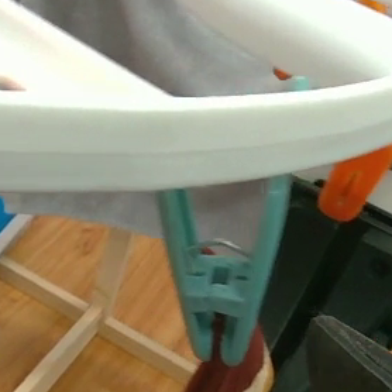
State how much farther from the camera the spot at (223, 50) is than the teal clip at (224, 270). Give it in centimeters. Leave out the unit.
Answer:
28
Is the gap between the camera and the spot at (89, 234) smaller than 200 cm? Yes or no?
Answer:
yes
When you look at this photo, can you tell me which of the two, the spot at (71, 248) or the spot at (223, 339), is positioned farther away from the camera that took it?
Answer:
spot at (71, 248)
